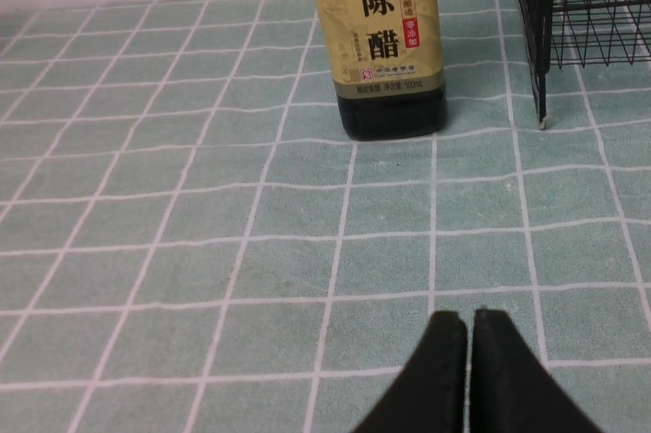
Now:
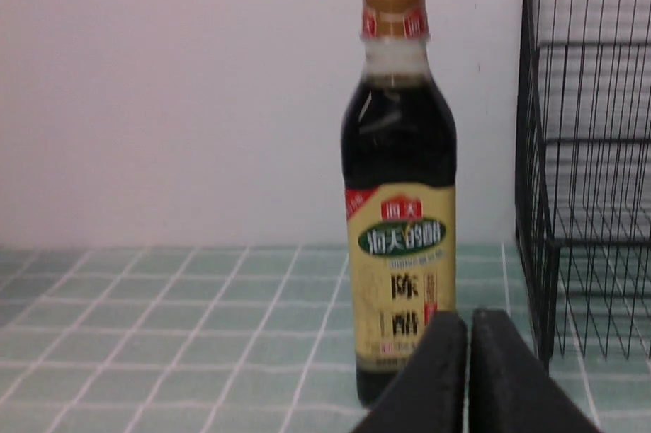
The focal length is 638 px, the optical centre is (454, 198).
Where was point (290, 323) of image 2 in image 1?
[264, 66]
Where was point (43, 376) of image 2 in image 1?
[11, 137]
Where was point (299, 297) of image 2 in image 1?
[271, 39]
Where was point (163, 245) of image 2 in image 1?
out of view
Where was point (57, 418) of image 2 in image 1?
[32, 174]
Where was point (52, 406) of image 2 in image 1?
[25, 164]
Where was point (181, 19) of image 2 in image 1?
out of view
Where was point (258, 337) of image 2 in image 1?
[231, 82]
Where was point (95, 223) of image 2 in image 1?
out of view
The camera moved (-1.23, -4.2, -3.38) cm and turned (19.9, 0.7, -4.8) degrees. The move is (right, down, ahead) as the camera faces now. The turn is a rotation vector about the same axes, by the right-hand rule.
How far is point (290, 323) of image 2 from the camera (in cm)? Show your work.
Same point in image 1: (264, 66)
Lens distortion: small
Without the rotation = (264, 66) rotated by (-19.9, -0.7, 4.8) degrees = (261, 274)
Shift in y = 274 − 323 = -49 px
Pixels from centre = 274 − 198 = 76 px
Depth = (focal length × move down − pixels from centre × move ahead) / shift = (638 × (-4.2) − 76 × (-3.38)) / (-49) = (-2679.6 − (-256.88)) / (-49) = -2422.72 / (-49) = 49.4 cm
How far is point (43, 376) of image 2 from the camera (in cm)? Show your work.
Same point in image 1: (11, 137)
Lens distortion: small
Without the rotation = (11, 137) rotated by (-19.9, -0.7, 4.8) degrees = (-11, 323)
Shift in x = -11 − 43 = -54 px
Pixels from centre = -11 − 454 = -465 px
Depth = (focal length × move right − pixels from centre × move ahead) / shift = (638 × (-1.23) − (-465) × (-3.38)) / (-54) = (-784.74 − 1571.7) / (-54) = -2356.44 / (-54) = 43.6 cm
